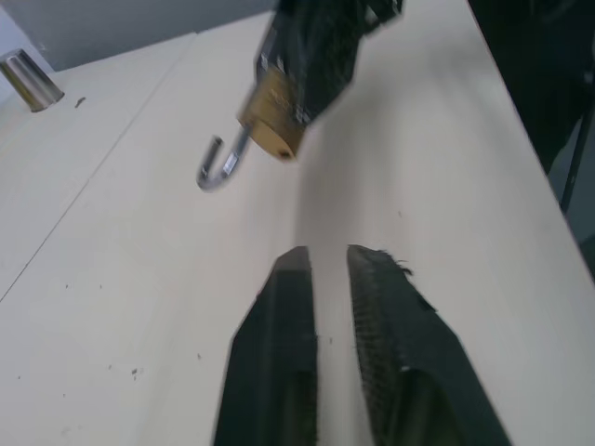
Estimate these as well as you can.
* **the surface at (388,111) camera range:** 26.6 centimetres
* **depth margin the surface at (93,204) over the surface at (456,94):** 6.8 centimetres
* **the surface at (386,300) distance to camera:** 7.1 centimetres
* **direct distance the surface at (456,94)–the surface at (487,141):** 5.7 centimetres
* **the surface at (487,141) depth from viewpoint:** 22.0 centimetres
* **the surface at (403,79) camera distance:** 28.6 centimetres
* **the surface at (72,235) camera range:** 30.3 centimetres
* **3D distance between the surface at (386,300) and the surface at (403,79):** 25.9 centimetres
